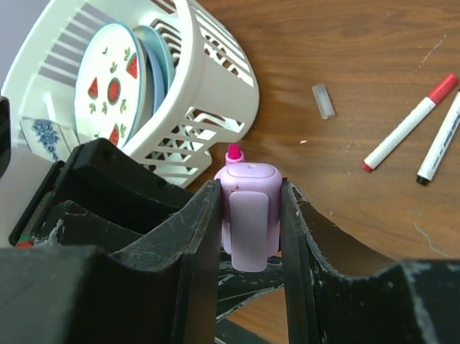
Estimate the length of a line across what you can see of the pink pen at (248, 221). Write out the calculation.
Physical size: about 4.5 cm
Edges: (248, 163), (248, 271)
Size in the image = 271 - 163 = 108 px
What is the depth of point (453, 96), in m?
0.342
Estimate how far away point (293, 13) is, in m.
0.468
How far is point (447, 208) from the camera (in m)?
0.327
